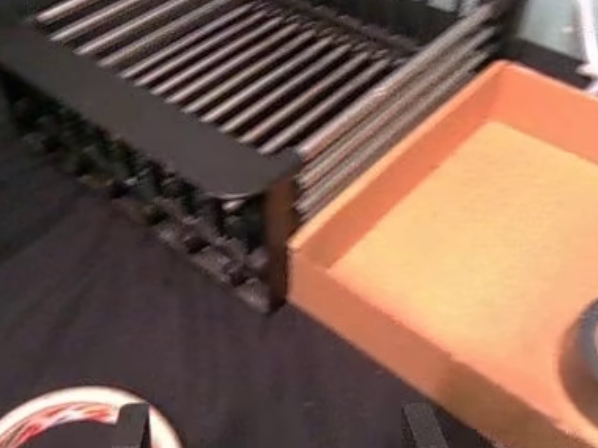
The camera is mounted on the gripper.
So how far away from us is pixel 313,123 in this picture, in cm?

~39.0 centimetres

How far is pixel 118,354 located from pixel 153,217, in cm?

~8.1 centimetres

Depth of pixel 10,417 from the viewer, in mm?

~243 millimetres

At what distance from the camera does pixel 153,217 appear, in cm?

~32.9 centimetres

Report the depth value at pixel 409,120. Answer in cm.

~32.6 centimetres

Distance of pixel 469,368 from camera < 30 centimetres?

Yes

